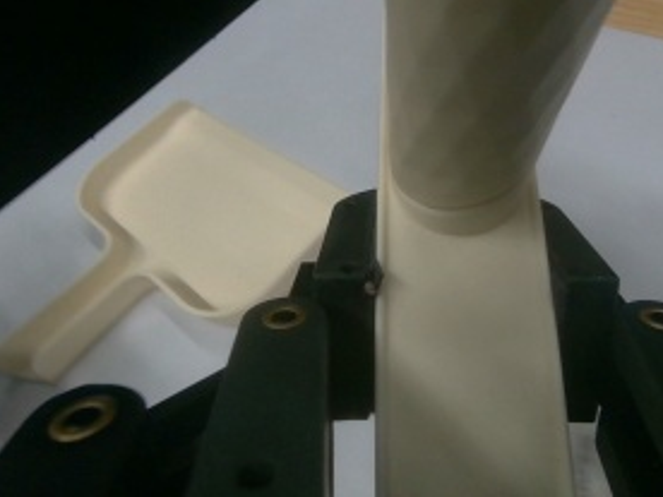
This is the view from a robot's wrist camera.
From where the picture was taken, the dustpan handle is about 0.260 m away.
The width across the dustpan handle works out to 0.029 m.
